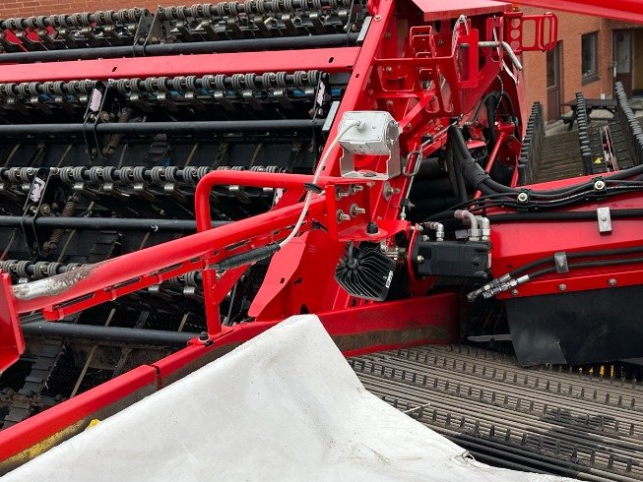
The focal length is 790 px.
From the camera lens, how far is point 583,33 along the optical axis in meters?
19.3

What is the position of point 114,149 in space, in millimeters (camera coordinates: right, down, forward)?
(-1139, -508, 4394)

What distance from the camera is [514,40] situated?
5950 mm

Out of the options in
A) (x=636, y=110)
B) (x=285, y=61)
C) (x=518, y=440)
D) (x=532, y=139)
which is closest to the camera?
(x=518, y=440)

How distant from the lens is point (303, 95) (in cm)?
396

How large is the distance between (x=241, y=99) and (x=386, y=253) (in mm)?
1269

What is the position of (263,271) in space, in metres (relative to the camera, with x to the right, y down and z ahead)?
(-0.27, 0.15, 3.75)

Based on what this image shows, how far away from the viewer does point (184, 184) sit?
368 centimetres

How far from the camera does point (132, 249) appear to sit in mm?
3940

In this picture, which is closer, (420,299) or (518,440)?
(518,440)

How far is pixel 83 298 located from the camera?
195cm

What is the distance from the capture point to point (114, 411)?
2300 millimetres

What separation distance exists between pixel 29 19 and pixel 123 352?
236cm

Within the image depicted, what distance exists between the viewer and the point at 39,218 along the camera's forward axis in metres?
3.84

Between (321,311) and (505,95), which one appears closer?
(321,311)

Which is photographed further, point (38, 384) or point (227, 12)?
point (227, 12)

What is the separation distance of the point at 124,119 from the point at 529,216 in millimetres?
2230

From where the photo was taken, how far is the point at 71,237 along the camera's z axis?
409 centimetres

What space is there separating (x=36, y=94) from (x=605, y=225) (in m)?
3.01

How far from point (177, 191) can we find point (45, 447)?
1832 millimetres

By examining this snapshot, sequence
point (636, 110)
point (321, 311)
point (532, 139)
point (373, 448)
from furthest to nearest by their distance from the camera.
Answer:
point (636, 110), point (532, 139), point (321, 311), point (373, 448)

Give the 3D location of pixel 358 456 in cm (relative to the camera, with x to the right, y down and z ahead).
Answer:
(9, 51, 184)

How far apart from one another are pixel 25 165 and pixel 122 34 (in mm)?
951
